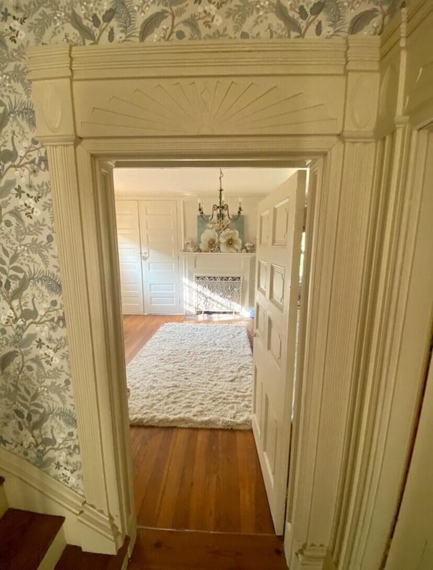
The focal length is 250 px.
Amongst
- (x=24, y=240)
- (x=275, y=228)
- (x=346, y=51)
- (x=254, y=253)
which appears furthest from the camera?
(x=254, y=253)

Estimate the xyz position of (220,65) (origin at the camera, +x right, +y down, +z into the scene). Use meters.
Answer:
(0.01, -0.71, 0.81)

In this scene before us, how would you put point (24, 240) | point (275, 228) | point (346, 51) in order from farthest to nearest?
1. point (275, 228)
2. point (24, 240)
3. point (346, 51)

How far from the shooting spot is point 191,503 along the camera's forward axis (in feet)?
5.09

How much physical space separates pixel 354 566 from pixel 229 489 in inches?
32.4

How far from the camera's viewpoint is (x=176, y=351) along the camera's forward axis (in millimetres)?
3584

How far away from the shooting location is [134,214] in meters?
5.19

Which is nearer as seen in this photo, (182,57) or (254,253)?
(182,57)

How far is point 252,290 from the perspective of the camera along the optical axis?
532 centimetres

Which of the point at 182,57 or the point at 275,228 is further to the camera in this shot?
the point at 275,228

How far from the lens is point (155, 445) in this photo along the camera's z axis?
6.59 feet

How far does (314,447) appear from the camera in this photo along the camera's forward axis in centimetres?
104

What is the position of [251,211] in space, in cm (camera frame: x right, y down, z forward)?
(71, -149, 515)

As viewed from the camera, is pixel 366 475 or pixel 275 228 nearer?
pixel 366 475

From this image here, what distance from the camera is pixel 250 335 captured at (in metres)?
4.23

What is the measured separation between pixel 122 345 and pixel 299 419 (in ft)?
2.75

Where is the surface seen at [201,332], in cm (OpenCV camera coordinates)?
(-26, 81, 428)

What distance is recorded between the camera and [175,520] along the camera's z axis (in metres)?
1.45

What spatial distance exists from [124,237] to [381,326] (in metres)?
5.22

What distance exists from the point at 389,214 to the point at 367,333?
41cm

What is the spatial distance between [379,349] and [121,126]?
3.78 feet

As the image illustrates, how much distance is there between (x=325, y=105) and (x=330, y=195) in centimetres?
28

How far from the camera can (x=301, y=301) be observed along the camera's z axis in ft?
3.48
